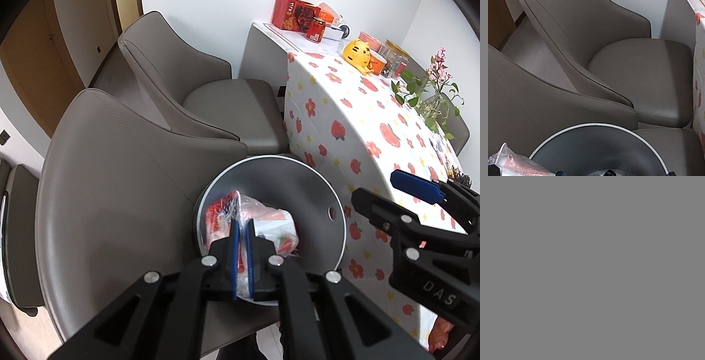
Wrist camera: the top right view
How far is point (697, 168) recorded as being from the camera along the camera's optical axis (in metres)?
0.477

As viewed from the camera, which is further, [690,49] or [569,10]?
[690,49]

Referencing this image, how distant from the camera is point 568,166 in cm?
38.3

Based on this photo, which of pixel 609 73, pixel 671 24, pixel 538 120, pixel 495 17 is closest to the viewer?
pixel 538 120

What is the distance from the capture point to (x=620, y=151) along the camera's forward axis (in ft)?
1.186

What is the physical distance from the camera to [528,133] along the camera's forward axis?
386 millimetres

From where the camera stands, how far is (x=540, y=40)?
1.970 meters

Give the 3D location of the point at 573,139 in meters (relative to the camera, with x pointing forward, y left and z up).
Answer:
(0.324, 0.039, -0.085)

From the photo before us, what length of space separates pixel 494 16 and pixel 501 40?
0.305 metres

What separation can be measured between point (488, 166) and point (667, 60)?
2.525ft

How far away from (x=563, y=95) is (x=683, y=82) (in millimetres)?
457

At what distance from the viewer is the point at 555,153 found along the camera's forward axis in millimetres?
324

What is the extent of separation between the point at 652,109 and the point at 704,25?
32.5 cm

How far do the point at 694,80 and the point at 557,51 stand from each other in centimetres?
43.1

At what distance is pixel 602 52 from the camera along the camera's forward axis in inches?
34.89

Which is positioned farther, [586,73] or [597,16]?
[597,16]

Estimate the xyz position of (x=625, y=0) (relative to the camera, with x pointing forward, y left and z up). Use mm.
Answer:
(848, -123, 405)

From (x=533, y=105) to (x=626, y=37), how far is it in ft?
2.115

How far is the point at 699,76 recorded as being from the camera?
1.719 ft

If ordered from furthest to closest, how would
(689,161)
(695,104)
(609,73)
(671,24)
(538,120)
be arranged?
1. (671,24)
2. (609,73)
3. (695,104)
4. (689,161)
5. (538,120)

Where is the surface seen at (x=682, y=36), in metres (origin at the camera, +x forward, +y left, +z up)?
(0.832, -0.378, 0.246)

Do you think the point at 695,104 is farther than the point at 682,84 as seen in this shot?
No

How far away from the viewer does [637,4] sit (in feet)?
2.802
